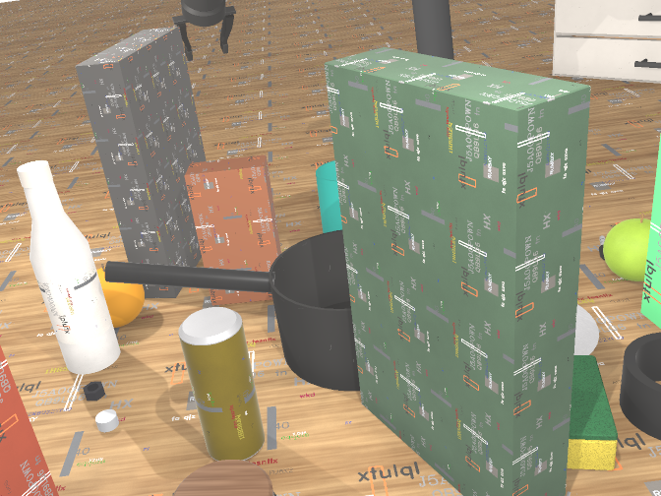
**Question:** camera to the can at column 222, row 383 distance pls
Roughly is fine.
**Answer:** 57 cm

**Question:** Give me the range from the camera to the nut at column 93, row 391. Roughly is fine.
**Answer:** 71 cm

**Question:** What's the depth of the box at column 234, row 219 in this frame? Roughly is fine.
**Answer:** 80 cm

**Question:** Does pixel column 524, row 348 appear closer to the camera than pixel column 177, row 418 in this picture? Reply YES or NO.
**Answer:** YES

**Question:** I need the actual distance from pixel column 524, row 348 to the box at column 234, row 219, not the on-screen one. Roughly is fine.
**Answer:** 44 cm

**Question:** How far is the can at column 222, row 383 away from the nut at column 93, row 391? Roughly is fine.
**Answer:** 21 cm

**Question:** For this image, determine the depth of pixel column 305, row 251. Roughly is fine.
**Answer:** 78 cm

